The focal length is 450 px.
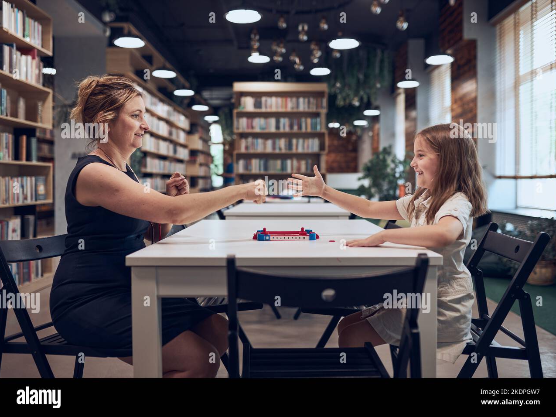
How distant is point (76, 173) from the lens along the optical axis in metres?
1.42

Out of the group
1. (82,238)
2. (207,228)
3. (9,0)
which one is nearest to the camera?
(82,238)

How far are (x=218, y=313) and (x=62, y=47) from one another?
5783 millimetres

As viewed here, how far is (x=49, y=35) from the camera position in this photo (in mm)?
4353

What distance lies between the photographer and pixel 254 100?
27.3 feet

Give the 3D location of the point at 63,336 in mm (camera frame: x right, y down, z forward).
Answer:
(-677, 405, 1414)

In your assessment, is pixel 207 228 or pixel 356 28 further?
pixel 356 28

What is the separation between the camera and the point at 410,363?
109cm

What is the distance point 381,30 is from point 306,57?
2232 mm

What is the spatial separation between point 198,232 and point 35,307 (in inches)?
95.6

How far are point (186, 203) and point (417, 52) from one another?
8.84m

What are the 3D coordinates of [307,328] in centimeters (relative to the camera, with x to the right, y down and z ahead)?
(20, 80, 300)

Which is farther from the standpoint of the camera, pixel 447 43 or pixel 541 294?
pixel 447 43

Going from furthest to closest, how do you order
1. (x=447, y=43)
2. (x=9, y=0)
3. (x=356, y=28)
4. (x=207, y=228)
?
(x=356, y=28) > (x=447, y=43) > (x=9, y=0) > (x=207, y=228)

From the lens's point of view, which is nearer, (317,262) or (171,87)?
(317,262)

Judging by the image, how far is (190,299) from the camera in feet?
6.21

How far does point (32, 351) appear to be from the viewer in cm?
144

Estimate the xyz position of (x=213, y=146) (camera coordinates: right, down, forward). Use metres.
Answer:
(-2.53, -2.41, 17.47)

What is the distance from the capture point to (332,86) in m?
8.85

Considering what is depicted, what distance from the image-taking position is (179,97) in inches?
388

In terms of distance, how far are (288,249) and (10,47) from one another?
143 inches

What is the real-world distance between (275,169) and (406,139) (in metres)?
3.29

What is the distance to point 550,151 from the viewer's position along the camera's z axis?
4.92 m
